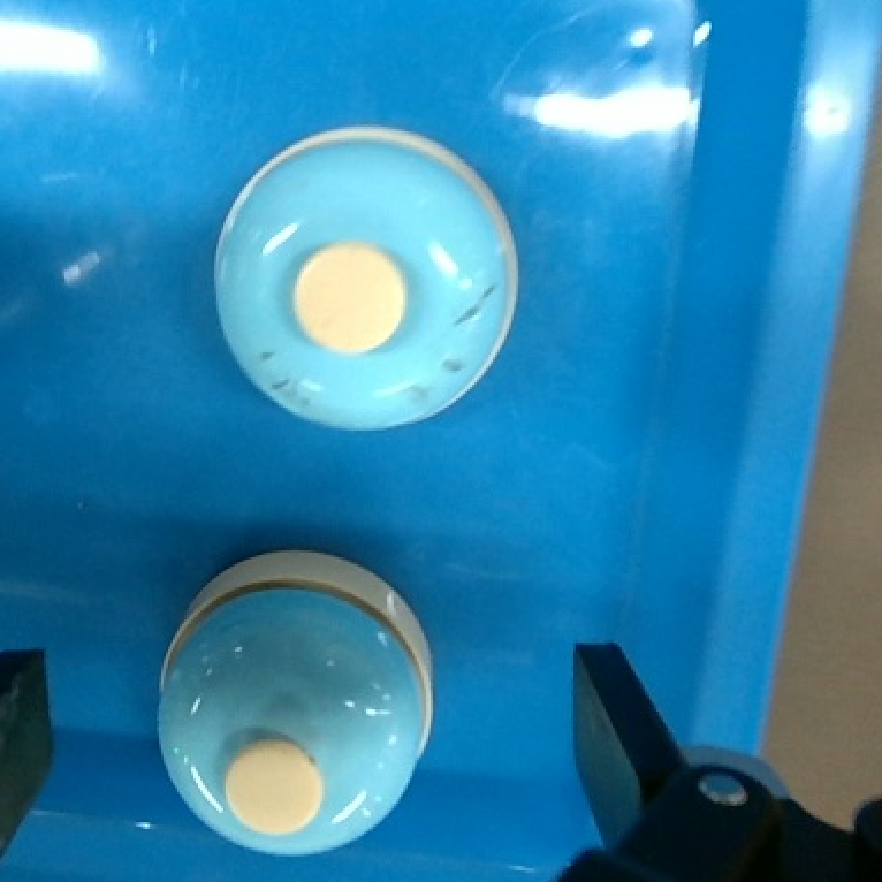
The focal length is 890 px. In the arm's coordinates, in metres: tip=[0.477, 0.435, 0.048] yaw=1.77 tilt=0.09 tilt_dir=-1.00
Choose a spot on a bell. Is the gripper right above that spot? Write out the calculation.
Bell: pixel (293, 705)
Going straight down, the gripper lands at: (335, 572)
Offset right in the image ≈ -0.007 m
Offset up in the image ≈ -0.018 m
Image right, in the arm's axes = (cos(yaw), sin(yaw)) = (cos(1.77), sin(1.77)) = (-0.198, 0.980)
Image up, in the arm's axes = (-sin(yaw), cos(yaw)) = (-0.980, -0.198)
Move = offset right × image right + offset up × image up = -0.007 × (-0.198, 0.980) + (-0.018) × (-0.980, -0.198) = (0.019, -0.003) m
Goal = tip + move = (0.477, 0.435) + (0.019, -0.003) = (0.496, 0.432) m
Length of the move = √(0.019² + (-0.003)²) = 0.019 m
Lined up (within 0.02 m)? 0.019 < 0.02, so yes
